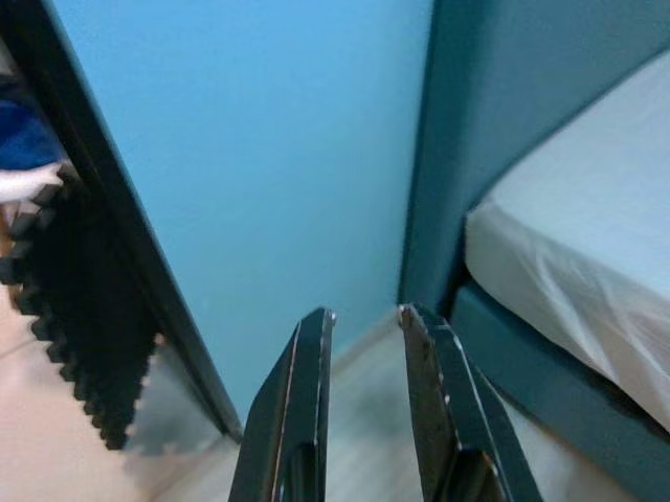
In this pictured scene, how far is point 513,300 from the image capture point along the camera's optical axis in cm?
68.8

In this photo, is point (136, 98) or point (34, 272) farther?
point (34, 272)

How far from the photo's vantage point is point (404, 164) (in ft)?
2.22

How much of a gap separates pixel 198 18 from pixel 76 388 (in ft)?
1.96

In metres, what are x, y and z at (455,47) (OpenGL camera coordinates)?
(0.150, 0.256, -0.540)

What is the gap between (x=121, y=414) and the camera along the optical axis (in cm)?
84.2

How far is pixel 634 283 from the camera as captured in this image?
21.52 inches

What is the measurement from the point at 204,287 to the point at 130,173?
0.613 feet

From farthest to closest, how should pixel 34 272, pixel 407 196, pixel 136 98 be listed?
pixel 407 196 → pixel 34 272 → pixel 136 98

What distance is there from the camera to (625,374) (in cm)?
58.3

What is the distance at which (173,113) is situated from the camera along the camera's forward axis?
1.274ft

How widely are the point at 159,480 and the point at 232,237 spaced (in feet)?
1.90

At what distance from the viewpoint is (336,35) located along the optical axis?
17.89 inches

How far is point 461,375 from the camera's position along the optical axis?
0.08 meters

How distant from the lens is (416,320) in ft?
0.32

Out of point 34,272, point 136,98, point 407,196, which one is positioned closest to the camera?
point 136,98

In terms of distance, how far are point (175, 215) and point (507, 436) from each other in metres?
0.44

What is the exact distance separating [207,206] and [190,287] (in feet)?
0.37

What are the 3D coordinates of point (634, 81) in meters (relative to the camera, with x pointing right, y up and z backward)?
(0.649, 0.370, -0.934)

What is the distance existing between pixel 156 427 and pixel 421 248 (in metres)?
0.65

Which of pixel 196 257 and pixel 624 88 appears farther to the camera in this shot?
pixel 624 88

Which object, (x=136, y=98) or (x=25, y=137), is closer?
(x=136, y=98)

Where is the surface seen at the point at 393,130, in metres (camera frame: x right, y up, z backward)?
(0.079, 0.170, -0.607)
